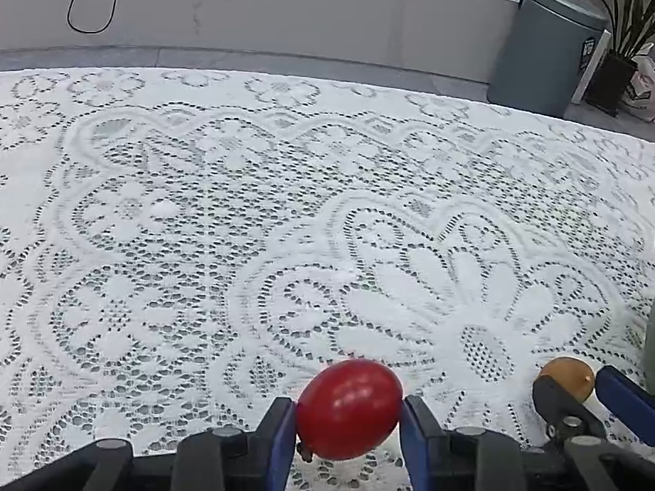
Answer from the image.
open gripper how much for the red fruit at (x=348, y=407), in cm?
3.3 centimeters
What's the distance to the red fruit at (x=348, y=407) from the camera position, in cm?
14.5 centimeters
